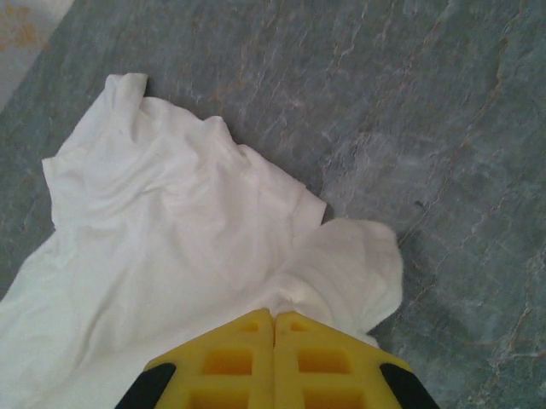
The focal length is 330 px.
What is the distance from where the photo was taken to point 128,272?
0.303 metres

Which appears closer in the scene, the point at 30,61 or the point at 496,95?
the point at 496,95

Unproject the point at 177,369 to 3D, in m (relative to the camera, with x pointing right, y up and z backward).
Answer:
(-0.019, -0.032, -0.062)

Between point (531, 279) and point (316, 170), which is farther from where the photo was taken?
point (316, 170)

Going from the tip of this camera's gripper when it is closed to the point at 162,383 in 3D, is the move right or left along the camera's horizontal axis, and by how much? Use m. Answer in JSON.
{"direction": "left", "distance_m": 0.020}

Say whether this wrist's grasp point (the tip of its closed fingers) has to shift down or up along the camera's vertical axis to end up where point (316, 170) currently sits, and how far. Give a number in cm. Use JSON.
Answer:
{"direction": "up", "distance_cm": 6.1}

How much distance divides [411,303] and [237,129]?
0.204 meters

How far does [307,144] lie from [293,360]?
229 mm

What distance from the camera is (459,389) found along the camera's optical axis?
0.221 meters

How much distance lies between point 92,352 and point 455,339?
0.300 metres

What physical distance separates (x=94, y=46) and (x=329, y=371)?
0.445 metres

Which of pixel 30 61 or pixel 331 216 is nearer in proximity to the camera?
pixel 331 216

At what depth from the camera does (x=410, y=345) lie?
23.4 cm

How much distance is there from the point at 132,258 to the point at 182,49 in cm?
21.4

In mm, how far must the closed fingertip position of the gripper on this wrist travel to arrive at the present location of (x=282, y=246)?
164

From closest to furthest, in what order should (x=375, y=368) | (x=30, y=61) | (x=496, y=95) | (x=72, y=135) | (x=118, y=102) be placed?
(x=375, y=368), (x=496, y=95), (x=118, y=102), (x=72, y=135), (x=30, y=61)

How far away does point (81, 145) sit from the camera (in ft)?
1.151

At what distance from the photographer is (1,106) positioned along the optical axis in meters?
0.433

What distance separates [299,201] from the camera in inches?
10.21

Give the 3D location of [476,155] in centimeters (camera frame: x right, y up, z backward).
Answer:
(14.2, 3.3, -23.4)

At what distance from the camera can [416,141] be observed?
0.250 metres

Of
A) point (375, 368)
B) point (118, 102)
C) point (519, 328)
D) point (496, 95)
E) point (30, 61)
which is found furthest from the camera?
point (30, 61)

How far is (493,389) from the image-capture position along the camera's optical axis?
0.214m

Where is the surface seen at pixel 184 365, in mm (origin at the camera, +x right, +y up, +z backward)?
(-18, -31, -63)

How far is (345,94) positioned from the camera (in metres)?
0.274

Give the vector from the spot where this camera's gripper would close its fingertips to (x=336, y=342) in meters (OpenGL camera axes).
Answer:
(0.013, 0.005, 0.021)

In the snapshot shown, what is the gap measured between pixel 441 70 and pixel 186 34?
0.247 m
